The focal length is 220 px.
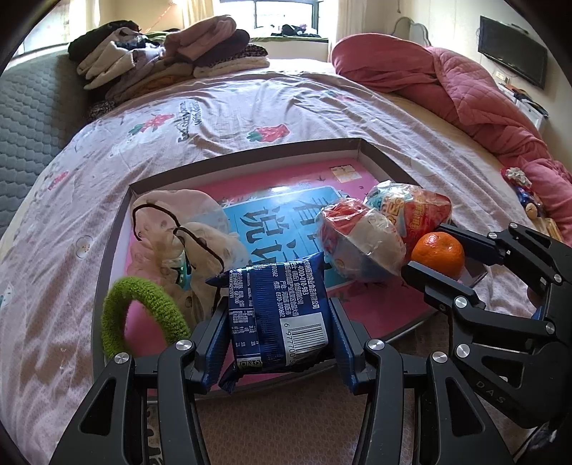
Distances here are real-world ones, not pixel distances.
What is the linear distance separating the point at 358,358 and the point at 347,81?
68.6 centimetres

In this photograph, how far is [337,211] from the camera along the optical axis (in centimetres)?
14.2

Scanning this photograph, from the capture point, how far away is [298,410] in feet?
0.35

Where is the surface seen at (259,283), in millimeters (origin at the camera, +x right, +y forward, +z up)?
(-11, 102, -18)

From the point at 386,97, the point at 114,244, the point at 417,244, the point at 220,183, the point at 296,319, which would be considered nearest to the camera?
the point at 296,319

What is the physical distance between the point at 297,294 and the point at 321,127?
0.33 meters

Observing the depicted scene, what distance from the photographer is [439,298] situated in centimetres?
9.7

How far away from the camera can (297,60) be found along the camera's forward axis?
1044mm

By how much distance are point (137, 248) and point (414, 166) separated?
344 mm

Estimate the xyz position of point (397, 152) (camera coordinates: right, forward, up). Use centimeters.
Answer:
(17.6, 28.4, 14.2)

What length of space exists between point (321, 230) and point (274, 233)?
0.175 ft

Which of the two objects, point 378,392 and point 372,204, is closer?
point 378,392

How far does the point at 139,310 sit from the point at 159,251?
5.2 cm

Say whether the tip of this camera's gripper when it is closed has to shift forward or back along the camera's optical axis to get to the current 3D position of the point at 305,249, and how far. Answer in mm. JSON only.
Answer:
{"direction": "forward", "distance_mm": 49}

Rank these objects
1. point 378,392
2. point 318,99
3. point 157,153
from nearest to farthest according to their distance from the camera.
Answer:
1. point 378,392
2. point 157,153
3. point 318,99

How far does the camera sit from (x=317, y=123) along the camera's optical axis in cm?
34.5

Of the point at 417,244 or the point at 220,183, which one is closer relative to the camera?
the point at 417,244

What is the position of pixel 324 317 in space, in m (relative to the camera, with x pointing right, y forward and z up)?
(0.020, 0.101, -0.035)

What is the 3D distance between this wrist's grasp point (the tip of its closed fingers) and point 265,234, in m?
0.07

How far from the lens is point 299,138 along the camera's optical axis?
313mm

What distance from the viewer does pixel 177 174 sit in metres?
0.22

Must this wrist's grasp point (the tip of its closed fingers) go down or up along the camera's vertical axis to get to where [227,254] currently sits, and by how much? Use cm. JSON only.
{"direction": "up", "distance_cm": 2.9}

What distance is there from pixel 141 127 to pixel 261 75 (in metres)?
0.44

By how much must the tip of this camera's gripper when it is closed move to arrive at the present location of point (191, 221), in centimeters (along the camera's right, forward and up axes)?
(-5.8, 0.2, 5.0)

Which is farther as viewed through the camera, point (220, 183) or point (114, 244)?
point (220, 183)

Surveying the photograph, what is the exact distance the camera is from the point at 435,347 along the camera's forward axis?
0.404 feet

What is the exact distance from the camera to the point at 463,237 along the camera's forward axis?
0.377 feet
